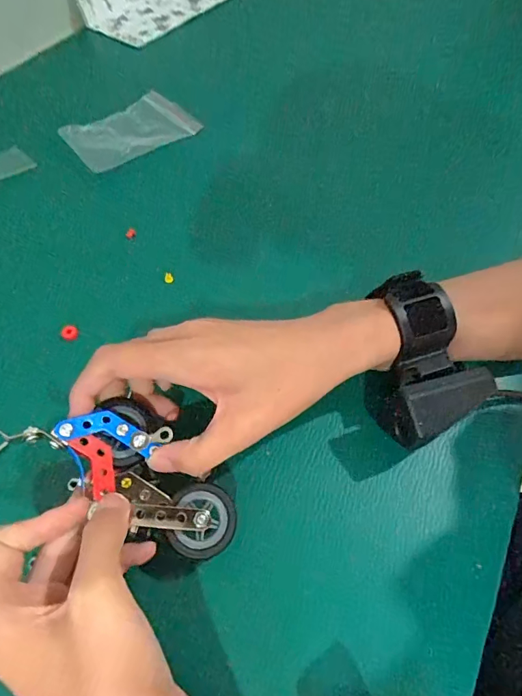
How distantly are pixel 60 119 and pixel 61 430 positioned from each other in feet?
1.430

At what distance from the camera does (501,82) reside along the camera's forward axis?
2.316 ft

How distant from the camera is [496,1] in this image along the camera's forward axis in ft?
2.057

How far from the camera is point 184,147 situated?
428 millimetres

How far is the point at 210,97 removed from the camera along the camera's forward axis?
0.546 metres

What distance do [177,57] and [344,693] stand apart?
62.5cm

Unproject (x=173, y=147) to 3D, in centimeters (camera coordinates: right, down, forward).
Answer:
(-8.4, -19.2, 42.4)

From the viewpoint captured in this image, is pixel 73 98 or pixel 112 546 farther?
pixel 73 98

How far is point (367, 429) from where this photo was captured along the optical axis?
0.277m

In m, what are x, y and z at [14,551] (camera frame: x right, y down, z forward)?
(-0.109, 0.090, 0.188)

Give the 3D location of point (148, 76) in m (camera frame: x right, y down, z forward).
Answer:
(-0.135, -0.326, 0.531)

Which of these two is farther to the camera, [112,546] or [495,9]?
[495,9]

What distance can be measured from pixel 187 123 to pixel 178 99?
142mm

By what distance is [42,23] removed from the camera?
582 millimetres

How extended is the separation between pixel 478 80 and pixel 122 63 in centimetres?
56.6

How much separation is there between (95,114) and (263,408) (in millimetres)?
476

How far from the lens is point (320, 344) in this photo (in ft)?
0.770

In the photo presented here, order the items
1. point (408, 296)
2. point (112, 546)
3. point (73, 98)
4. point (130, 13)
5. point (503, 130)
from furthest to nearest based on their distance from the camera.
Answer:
point (503, 130), point (130, 13), point (73, 98), point (408, 296), point (112, 546)

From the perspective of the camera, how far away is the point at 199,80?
54.6 cm

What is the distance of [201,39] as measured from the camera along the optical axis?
20.83 inches

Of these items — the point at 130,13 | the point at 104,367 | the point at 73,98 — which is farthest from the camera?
the point at 130,13

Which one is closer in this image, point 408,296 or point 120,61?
point 408,296
